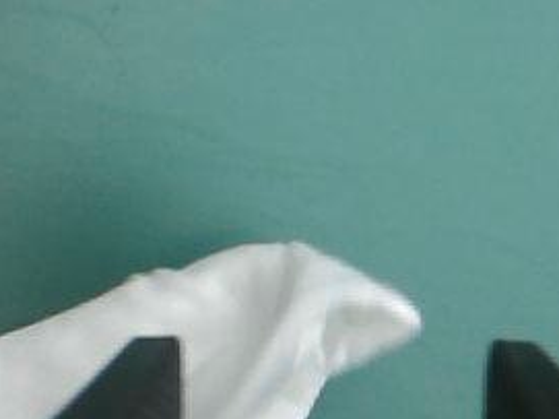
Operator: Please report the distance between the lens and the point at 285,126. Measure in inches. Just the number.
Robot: 8.5
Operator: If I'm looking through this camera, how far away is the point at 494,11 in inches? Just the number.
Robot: 8.8
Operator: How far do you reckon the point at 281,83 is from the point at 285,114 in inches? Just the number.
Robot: 0.3
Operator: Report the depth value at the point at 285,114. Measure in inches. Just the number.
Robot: 8.5
